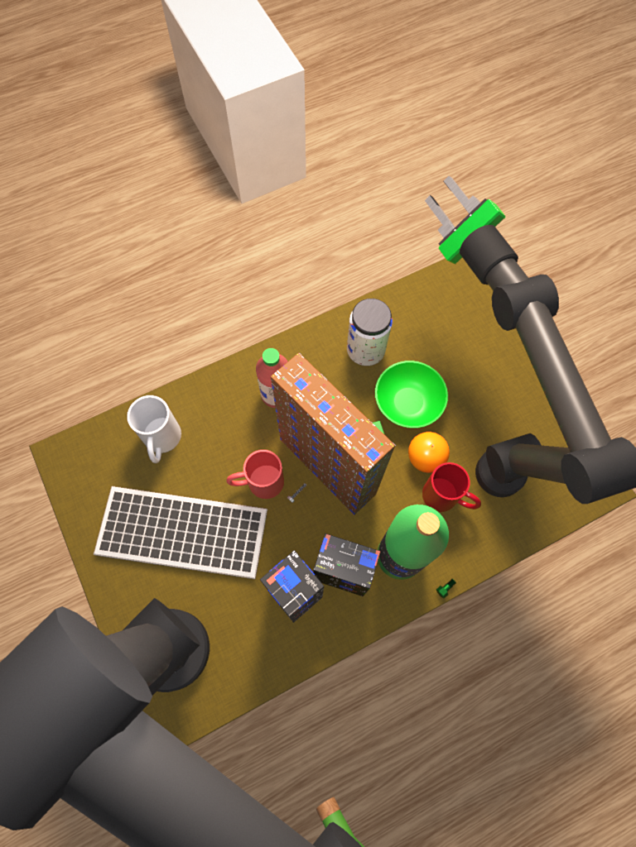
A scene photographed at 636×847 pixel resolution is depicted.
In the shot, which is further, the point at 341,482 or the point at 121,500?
the point at 121,500

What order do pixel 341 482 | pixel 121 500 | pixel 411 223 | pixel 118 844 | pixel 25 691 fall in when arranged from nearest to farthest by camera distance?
pixel 25 691
pixel 341 482
pixel 121 500
pixel 118 844
pixel 411 223

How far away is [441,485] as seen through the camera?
47.94 inches

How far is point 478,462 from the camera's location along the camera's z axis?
121.7cm

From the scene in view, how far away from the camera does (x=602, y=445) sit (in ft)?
2.78

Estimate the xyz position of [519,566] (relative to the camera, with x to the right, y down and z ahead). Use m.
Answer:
(0.604, 0.428, 1.890)

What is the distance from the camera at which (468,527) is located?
1194mm

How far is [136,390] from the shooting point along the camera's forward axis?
2.08 metres

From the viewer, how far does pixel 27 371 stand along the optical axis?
2.10 meters

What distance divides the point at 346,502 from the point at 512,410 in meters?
0.40

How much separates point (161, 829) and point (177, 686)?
0.62 m

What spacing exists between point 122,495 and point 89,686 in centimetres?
78.5

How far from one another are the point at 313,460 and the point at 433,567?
30.0cm

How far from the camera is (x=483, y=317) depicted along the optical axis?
1.35m

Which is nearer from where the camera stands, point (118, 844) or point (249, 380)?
point (249, 380)

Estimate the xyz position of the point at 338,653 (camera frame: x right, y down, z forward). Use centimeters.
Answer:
(3.6, 40.8, 111.5)

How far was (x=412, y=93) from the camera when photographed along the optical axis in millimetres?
2527
